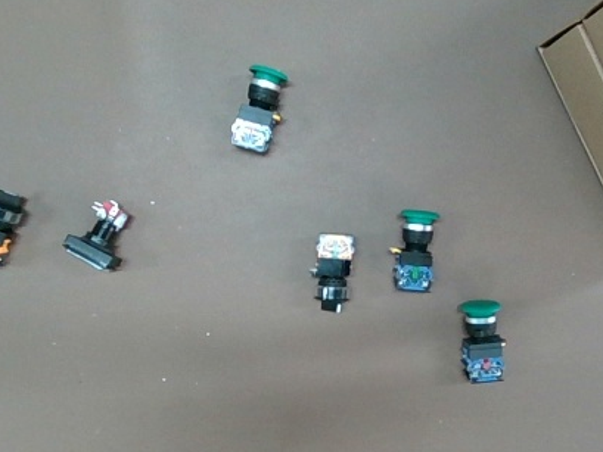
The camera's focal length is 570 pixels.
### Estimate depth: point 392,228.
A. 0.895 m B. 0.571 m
B

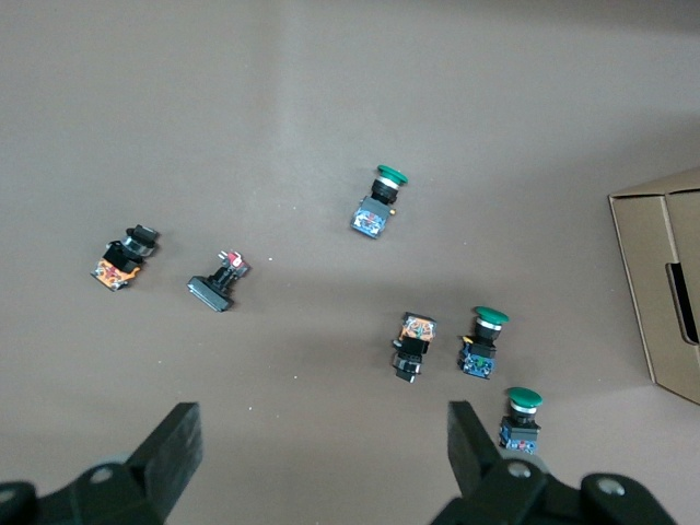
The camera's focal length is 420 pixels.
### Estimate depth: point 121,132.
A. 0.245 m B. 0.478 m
B

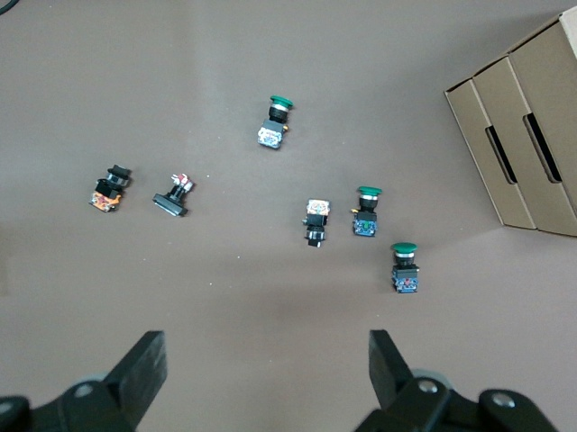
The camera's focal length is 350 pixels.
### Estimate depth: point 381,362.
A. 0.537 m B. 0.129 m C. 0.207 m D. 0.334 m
B

